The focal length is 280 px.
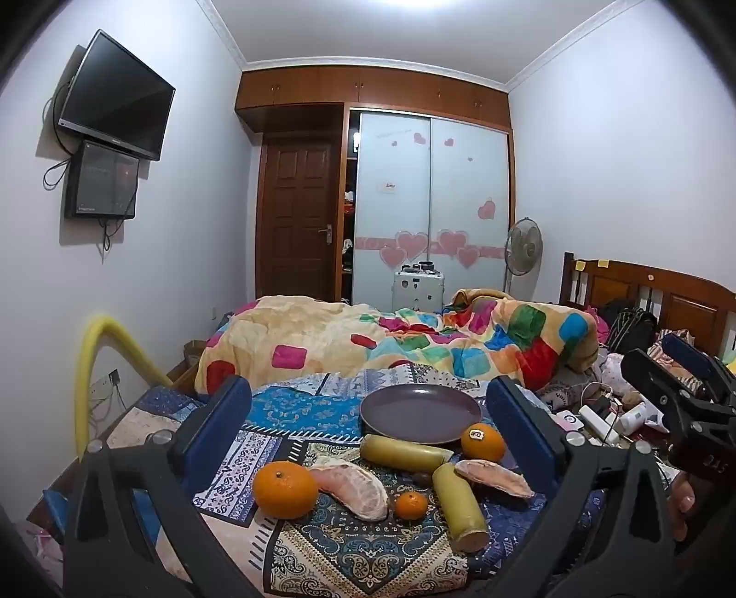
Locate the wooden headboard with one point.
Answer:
(667, 294)

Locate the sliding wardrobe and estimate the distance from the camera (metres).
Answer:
[432,193], 2.194 metres

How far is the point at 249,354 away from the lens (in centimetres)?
74.3

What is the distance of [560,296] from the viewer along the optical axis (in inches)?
62.96

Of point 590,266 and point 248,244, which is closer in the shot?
point 590,266

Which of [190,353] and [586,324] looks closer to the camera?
[586,324]

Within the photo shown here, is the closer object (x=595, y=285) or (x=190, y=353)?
(x=595, y=285)

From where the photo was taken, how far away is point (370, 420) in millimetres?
396

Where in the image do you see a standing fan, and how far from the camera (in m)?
(522,249), 1.776 m

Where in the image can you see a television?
(114, 96)

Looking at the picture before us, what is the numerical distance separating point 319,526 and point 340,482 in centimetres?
6.1

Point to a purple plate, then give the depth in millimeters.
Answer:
(420, 414), 429 millimeters

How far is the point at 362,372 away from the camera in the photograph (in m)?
0.65

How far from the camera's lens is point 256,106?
1.92 m

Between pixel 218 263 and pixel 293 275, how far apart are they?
0.87 m

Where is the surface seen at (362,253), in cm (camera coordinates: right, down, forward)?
(-5.5, -35.2, 226.4)

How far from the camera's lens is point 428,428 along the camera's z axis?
0.39 metres

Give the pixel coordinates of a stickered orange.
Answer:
(483,441)

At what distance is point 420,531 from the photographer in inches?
7.85

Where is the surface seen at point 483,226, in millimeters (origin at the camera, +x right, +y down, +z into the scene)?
(988, -611, 2251)

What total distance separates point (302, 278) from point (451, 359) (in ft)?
7.50

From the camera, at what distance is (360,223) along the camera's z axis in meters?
2.23

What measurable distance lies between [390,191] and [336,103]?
92.3 cm
